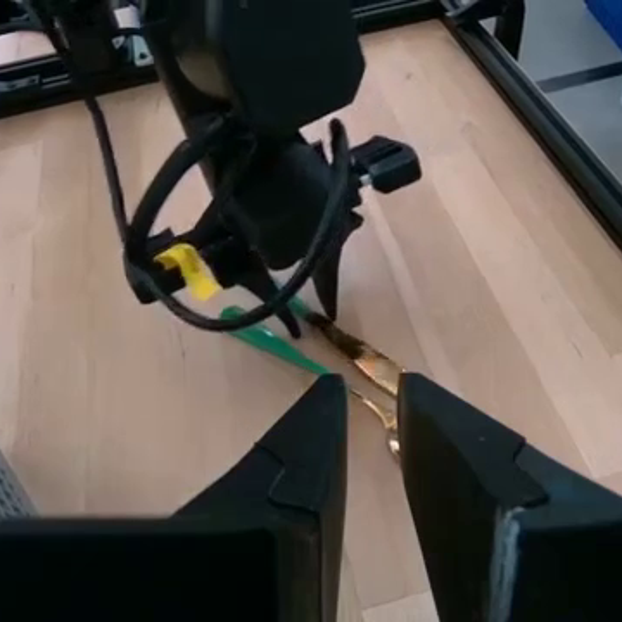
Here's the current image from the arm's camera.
Q1. how far away is the green handle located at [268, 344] from the gripper's fingertips in x, y and z? use centimetres and camera axes x right, y up, z forward, measuring from the fingertips.
A1. (-4.3, -0.6, 27.1)

Q2. To reach the yellow tag, what x, y, z offset in centimetres should be added to the fingertip position? Axes are the camera's: x right, y up, z forward.
A2. (-8.4, 4.6, 19.3)

